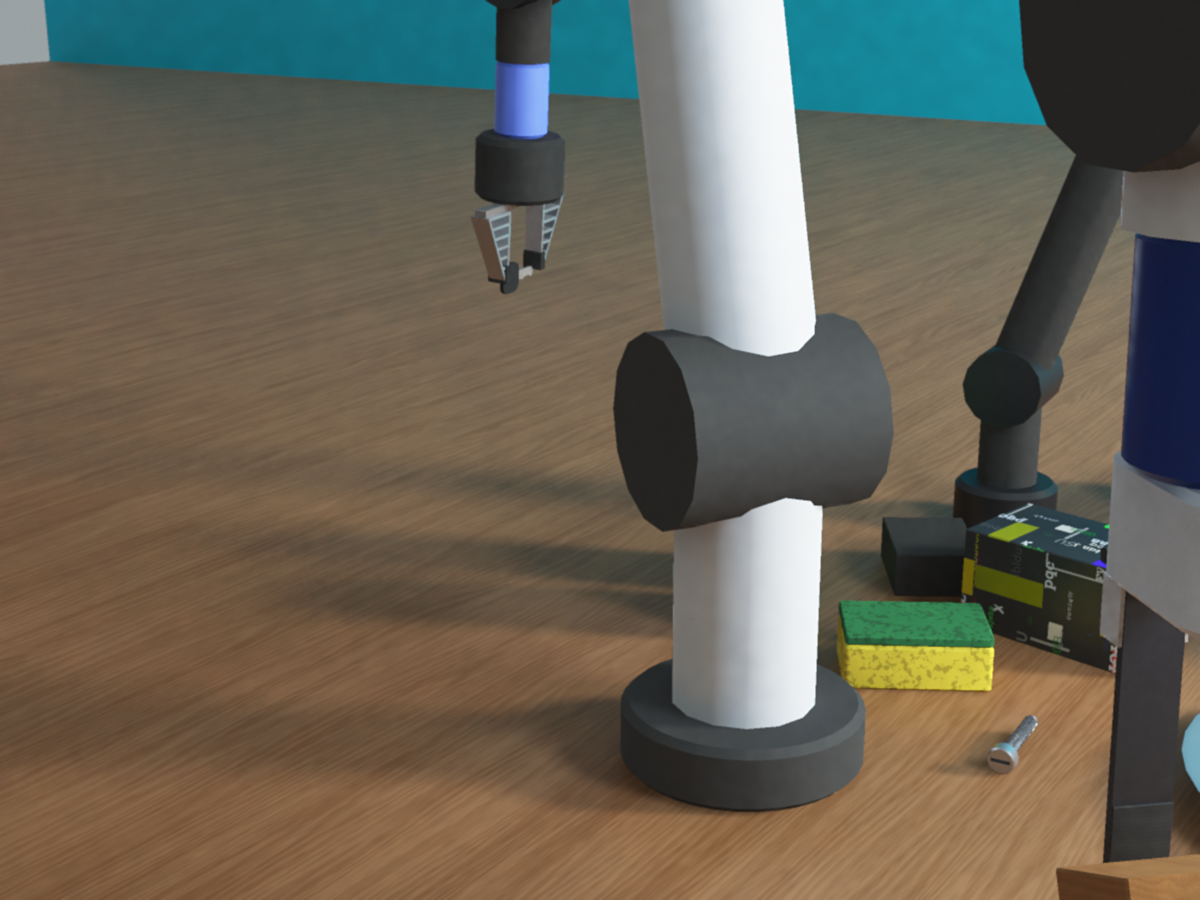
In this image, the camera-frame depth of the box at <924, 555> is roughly 112.9 centimetres.
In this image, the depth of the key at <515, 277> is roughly 142.4 centimetres.
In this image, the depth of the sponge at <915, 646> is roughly 99.0 centimetres.
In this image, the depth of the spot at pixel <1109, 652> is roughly 101.9 centimetres.
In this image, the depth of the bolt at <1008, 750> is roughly 89.5 centimetres.
